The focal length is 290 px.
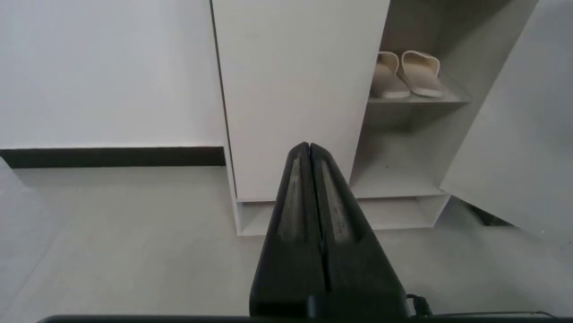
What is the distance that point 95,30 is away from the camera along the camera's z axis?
0.699m

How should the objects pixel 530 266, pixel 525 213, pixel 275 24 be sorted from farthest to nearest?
1. pixel 530 266
2. pixel 525 213
3. pixel 275 24

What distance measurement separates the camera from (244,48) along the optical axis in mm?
479

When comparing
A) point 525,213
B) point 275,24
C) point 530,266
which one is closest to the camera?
point 275,24

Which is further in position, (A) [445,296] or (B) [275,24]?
(A) [445,296]

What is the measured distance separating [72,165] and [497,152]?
3.948 feet

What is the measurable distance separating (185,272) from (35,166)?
669 millimetres

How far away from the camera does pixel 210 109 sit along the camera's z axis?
86.6cm

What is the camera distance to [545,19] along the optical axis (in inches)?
19.21

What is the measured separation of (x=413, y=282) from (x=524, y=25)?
59.1 centimetres

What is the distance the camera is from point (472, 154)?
66.5cm

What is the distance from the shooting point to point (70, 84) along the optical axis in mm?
784

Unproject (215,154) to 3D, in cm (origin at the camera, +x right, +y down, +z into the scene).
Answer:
(-23.3, -3.5, 97.1)

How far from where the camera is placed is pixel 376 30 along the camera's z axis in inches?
18.74

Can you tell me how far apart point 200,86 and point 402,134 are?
2.090 ft

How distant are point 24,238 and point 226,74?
731 millimetres

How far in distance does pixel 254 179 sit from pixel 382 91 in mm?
344

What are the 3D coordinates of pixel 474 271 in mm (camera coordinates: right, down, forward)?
(497, 280, 764)

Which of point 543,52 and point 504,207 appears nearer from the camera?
point 543,52

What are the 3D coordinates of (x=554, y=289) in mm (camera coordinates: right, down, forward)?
(687, 316, 740)

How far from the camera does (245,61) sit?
494mm

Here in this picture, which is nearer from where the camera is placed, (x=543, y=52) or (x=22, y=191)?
(x=543, y=52)

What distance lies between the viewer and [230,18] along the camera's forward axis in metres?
0.448
